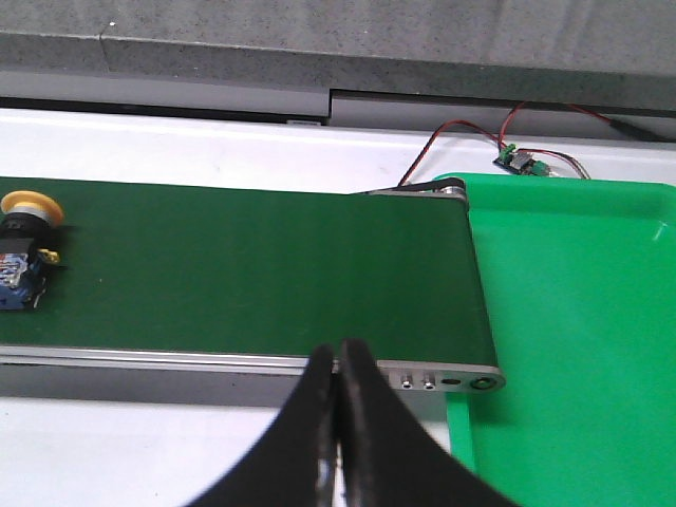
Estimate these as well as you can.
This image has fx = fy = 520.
(1) Can you tell how far the spot at pixel (443, 429) is from the camera?
Solution: Looks like 0.356 m.
(2) Determine whether the spot at pixel (133, 26) or the spot at pixel (277, 471) is closer to the camera.
Solution: The spot at pixel (277, 471) is closest.
(3) Give me the depth of the spot at pixel (118, 466).
Solution: It's roughly 0.330 m from the lens.
(4) distance from camera to the spot at pixel (346, 102)?
Solution: Somewhere near 0.565 m.
(5) I need to know: is the spot at pixel (529, 344) over 0.7 m from the camera?
Solution: No
